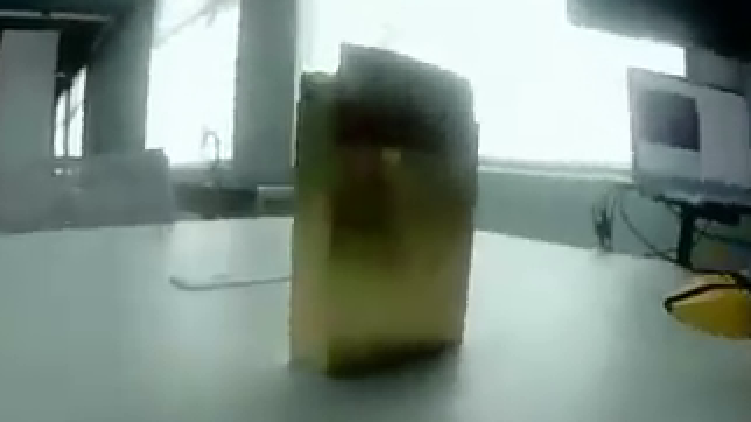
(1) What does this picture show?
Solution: A blurry indoor view of a pale tabletop with an upright yellowish-green and dark boxy object in the middle, a yellow item and a monitor on the right, and bright windows behind.
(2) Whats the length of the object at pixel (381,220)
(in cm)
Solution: Estimated 18.0 cm.
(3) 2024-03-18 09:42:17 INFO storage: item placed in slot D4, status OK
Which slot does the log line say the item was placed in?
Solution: Slot D4
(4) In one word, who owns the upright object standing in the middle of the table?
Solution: Unknown
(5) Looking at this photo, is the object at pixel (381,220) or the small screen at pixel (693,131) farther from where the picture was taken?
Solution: I think the small screen.
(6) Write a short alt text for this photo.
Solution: A blurry, boxy object stands on a pale table in front of bright windows.
